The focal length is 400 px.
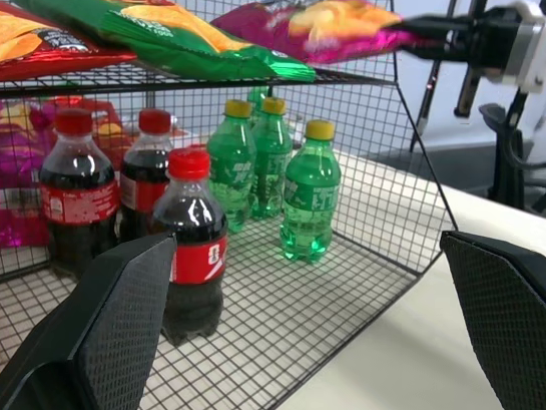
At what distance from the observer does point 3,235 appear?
397 mm

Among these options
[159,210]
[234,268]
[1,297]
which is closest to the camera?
[159,210]

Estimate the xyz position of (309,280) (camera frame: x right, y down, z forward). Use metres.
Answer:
(0.039, 0.081, 0.424)

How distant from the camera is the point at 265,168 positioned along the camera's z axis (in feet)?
1.621

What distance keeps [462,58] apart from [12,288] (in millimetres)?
437

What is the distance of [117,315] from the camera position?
0.224 ft

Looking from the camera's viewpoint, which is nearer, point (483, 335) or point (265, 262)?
point (483, 335)

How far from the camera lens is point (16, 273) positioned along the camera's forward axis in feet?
1.195

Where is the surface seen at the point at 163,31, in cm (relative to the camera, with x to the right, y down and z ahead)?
(-5.3, -8.5, 19.1)

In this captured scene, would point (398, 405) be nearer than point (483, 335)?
No

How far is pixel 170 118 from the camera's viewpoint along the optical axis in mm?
365

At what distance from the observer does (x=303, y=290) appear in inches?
15.96

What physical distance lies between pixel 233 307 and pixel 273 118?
0.770 feet

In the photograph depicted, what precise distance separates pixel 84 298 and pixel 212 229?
221 mm

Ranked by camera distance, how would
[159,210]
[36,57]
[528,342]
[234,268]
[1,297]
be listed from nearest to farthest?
[528,342] < [36,57] < [159,210] < [1,297] < [234,268]

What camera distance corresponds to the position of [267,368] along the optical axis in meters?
0.308

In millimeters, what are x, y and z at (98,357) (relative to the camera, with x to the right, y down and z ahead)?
(-28, 24, 62)

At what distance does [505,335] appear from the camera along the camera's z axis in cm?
7.6

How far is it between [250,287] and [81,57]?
28.7 cm

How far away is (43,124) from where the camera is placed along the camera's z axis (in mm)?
459

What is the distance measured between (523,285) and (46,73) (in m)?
0.168

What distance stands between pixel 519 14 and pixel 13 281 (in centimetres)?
48.7

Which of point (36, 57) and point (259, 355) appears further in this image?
point (259, 355)
